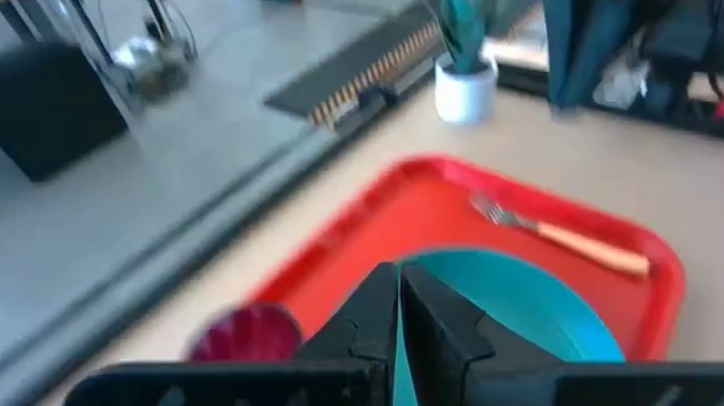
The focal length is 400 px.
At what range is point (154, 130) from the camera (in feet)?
8.865

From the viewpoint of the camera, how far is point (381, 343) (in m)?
0.062

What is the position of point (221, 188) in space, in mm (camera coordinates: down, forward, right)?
(-75, 2139, -751)

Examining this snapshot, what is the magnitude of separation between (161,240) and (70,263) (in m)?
0.425

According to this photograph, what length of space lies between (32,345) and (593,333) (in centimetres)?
194.5

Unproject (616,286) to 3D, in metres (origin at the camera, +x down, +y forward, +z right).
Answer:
(0.088, 0.416, 0.267)

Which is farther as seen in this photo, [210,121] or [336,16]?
[336,16]

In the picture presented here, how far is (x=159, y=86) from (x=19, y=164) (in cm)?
121.3

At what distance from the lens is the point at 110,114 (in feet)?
8.611

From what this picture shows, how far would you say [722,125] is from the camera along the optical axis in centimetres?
54.5

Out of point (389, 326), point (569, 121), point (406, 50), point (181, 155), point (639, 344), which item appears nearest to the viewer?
point (389, 326)

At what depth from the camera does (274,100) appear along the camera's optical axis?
2.756 m

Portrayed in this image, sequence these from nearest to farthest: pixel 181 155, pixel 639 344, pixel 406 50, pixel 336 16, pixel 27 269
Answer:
1. pixel 639 344
2. pixel 27 269
3. pixel 181 155
4. pixel 406 50
5. pixel 336 16

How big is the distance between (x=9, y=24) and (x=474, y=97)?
3614mm

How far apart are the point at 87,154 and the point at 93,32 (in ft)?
4.311

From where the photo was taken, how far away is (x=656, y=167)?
535 mm

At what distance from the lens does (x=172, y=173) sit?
7.584 ft

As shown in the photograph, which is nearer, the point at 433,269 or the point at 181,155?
the point at 433,269

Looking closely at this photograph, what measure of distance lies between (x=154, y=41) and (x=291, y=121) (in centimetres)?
182.1

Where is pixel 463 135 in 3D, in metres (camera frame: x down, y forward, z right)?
(-0.107, 0.639, 0.160)

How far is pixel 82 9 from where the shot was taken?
3.139 metres

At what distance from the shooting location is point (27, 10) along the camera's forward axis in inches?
107.03

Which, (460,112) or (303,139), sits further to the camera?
(303,139)
